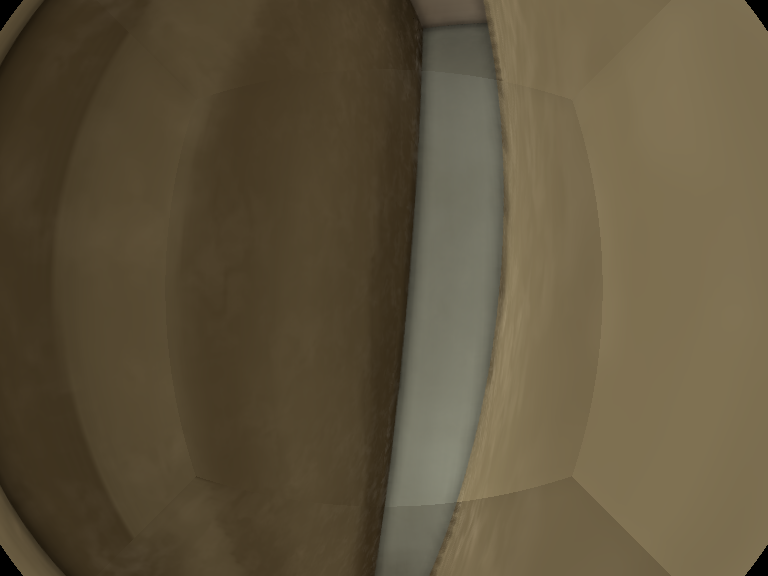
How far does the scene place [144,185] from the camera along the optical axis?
0.128 meters

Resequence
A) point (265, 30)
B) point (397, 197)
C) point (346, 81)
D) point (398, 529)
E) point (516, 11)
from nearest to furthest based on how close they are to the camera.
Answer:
1. point (516, 11)
2. point (265, 30)
3. point (346, 81)
4. point (397, 197)
5. point (398, 529)

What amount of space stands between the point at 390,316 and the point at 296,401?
12.27 inches

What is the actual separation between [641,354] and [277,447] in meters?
0.347

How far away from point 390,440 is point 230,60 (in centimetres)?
82.1

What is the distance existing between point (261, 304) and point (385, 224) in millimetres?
320

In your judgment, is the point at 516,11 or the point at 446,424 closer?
the point at 516,11

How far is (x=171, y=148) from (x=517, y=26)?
0.230 metres

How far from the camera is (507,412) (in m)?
0.130

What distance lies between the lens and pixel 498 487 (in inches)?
3.57

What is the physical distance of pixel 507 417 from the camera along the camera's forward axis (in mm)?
126

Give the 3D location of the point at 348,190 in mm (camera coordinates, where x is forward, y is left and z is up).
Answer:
(378, 51, 139)

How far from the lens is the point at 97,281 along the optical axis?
105 mm

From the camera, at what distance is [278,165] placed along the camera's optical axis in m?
0.246

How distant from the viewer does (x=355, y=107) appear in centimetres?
36.2

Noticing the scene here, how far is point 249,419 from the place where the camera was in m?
0.236

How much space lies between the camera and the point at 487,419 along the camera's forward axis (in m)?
0.288

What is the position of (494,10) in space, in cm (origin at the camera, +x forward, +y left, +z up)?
(19.8, -13.5, 33.9)

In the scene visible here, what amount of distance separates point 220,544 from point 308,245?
36.6 cm

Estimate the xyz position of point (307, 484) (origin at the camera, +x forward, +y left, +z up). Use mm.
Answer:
(329, 113, -290)

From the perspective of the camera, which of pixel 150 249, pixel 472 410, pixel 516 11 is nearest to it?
pixel 516 11

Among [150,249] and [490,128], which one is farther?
[490,128]

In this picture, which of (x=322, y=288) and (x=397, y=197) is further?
(x=397, y=197)
